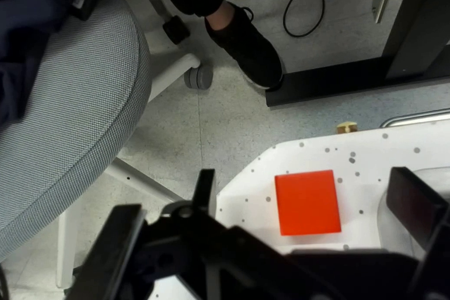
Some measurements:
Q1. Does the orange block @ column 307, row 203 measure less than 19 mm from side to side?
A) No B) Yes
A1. A

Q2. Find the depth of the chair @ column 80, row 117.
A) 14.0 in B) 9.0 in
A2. A

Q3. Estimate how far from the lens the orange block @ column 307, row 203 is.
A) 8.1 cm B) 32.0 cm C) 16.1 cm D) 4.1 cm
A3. C

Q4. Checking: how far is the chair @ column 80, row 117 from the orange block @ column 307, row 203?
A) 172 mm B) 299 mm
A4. B

